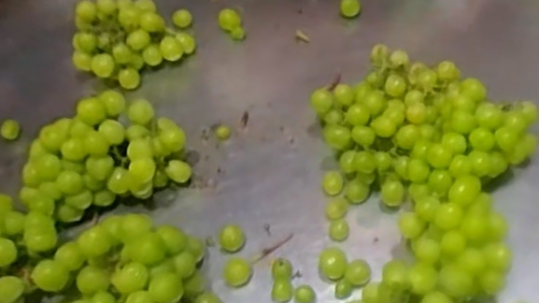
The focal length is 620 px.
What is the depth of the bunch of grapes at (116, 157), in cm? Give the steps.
Edges: (18, 194), (185, 139)
Real size ≈ 19.2 cm
Apparent size = √((185 − 18)² + (194 − 139)²) = 176 px
Depth = focal length × real size ÷ apparent size = 620 × 19.2 ÷ 176 = 67.6 cm
